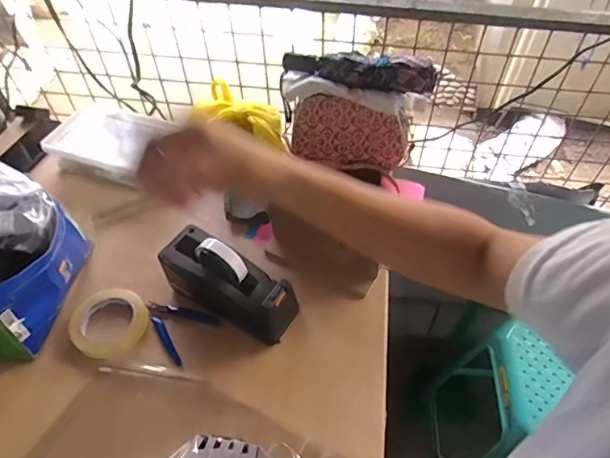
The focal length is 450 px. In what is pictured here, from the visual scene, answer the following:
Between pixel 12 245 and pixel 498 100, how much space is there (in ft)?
2.947

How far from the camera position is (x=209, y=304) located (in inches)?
27.63

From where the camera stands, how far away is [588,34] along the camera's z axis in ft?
2.510

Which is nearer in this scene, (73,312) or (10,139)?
(73,312)

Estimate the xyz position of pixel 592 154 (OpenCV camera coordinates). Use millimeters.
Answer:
(642, -165, 985)

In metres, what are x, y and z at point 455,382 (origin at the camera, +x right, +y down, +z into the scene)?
(0.509, 0.518, 1.487)

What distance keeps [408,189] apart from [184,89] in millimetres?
525

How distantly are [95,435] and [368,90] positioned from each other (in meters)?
0.702

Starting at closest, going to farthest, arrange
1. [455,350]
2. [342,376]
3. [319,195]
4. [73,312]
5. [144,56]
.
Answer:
1. [319,195]
2. [342,376]
3. [73,312]
4. [144,56]
5. [455,350]

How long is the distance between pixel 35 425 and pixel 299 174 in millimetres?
554

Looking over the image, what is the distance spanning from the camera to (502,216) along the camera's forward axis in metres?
1.019

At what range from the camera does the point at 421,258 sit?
39.6 centimetres

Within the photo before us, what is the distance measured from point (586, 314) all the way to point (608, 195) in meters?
1.002

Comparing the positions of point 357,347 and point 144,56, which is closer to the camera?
point 357,347

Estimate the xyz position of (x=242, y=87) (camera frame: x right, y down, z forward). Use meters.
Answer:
(-0.130, -0.296, 0.961)

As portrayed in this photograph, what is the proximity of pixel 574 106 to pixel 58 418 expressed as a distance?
105.8cm

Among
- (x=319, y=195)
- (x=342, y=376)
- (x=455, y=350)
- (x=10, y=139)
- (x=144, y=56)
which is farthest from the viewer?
(x=455, y=350)

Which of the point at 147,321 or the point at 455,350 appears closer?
the point at 147,321

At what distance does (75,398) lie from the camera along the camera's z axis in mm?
649

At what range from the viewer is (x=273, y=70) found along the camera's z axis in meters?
0.919

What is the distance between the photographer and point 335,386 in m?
0.647

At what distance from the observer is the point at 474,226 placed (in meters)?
0.404

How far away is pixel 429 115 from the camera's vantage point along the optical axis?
3.038 ft
